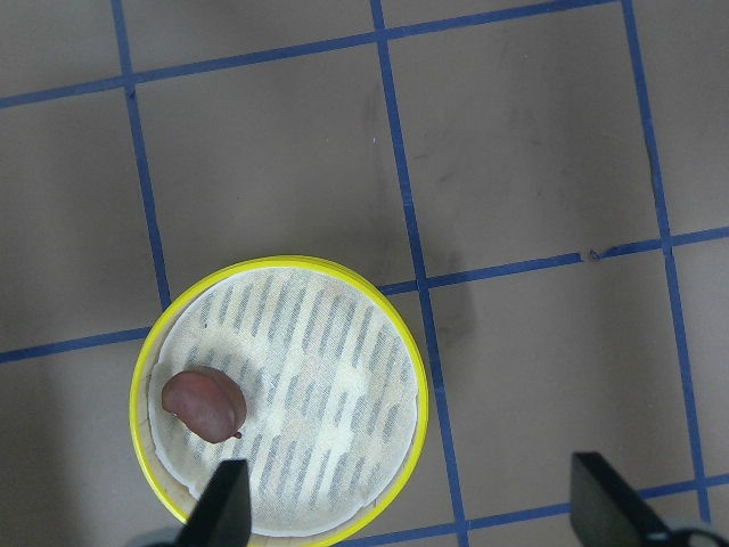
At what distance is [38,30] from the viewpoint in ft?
1.633

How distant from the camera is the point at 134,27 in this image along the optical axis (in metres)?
0.499

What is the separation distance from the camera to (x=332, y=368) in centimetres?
42.2

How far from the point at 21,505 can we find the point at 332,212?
0.417 meters

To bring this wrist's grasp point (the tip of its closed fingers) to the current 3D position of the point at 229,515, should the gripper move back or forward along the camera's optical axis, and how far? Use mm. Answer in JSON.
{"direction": "back", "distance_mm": 36}

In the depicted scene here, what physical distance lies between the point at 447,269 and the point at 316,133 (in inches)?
7.10

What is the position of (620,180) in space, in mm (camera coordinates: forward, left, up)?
(504, -239, 86)

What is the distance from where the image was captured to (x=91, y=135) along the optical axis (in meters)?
0.501

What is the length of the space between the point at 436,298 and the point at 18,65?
18.01 inches

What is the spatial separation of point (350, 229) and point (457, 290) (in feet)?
0.388

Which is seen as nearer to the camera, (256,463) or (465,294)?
(256,463)

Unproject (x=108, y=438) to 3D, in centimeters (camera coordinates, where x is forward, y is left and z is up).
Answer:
(50.9, 25.4, -16.3)

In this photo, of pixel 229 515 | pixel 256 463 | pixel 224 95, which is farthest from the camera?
pixel 224 95

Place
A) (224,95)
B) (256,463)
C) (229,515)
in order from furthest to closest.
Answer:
(224,95) > (256,463) > (229,515)

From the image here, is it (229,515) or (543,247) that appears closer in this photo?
(229,515)

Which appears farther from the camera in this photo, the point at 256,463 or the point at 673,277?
the point at 673,277

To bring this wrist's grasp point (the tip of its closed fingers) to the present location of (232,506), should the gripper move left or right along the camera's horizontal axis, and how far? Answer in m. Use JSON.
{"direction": "left", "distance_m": 0.044}

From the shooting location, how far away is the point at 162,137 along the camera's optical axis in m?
0.502

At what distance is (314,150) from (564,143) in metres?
0.239

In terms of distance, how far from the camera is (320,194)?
0.504 m

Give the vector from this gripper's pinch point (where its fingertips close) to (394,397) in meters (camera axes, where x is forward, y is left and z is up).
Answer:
(0.261, -0.008, -0.041)

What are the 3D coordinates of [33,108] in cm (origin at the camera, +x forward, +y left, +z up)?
(50.0, 32.3, 15.4)

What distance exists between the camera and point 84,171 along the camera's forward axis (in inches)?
19.76

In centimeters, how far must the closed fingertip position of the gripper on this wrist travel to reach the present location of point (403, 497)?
39.0

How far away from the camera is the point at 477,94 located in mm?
502

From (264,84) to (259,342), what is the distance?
24.8 centimetres

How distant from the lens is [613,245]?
0.506 metres
